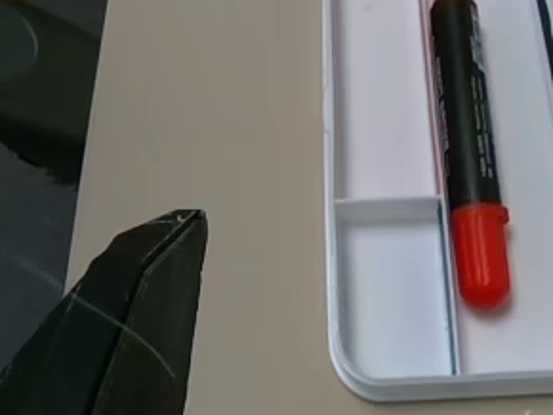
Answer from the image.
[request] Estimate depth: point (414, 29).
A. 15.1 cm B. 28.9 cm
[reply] B
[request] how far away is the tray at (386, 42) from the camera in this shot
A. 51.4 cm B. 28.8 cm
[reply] B
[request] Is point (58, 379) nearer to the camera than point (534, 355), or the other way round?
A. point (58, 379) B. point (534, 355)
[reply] A
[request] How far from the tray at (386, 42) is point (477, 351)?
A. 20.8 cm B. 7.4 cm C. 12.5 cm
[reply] C
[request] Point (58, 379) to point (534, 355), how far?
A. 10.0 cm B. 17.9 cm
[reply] B
